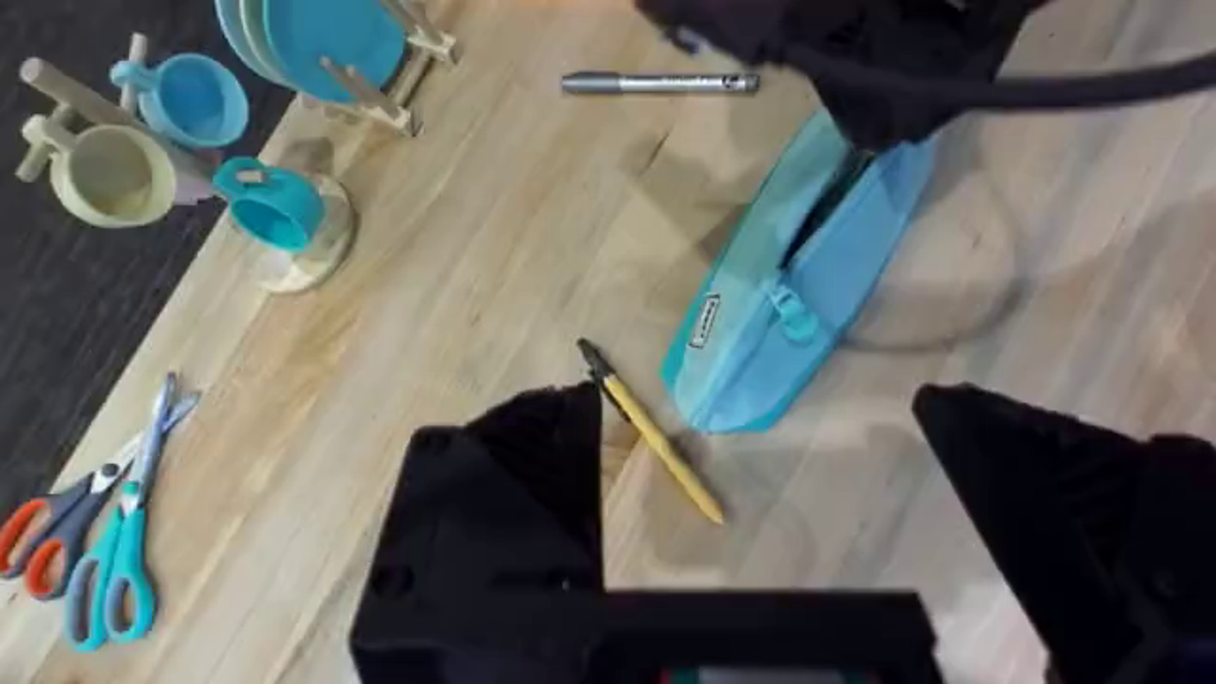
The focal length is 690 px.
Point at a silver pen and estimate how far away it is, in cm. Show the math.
Pixel: (660, 82)
Edges: (561, 83), (759, 83)
Size in the image = 759 - 561 = 198 px
True size: about 14.2 cm
Distance = focal length * true size / size in the image = 690 * 14.2 / 198 = 49.5 cm
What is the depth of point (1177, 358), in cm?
37.2
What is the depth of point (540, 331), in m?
0.477
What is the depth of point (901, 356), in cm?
41.0
